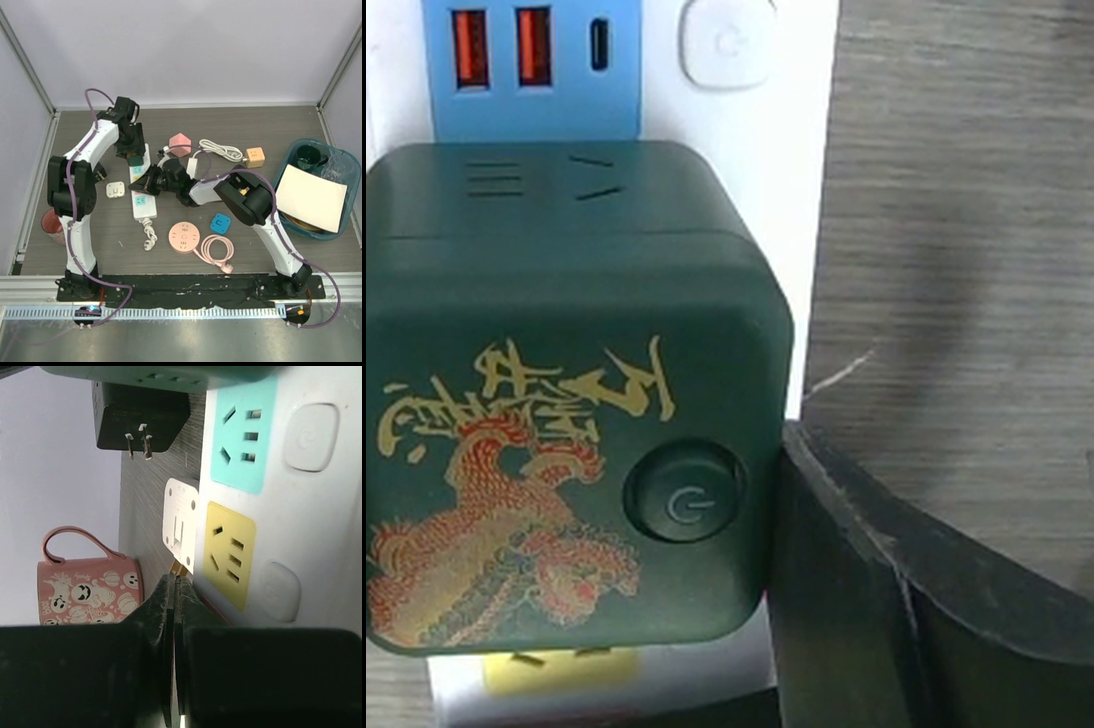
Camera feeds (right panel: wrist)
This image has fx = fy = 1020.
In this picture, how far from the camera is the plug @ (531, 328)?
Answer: ~4.5 in.
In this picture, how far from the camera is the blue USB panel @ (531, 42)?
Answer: ~5.8 in.
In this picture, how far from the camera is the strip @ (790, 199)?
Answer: ~6.9 in.
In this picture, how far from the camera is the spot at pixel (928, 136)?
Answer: ~8.6 in.
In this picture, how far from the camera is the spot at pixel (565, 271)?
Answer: ~4.5 in.
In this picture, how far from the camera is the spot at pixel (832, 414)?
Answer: ~9.7 in.
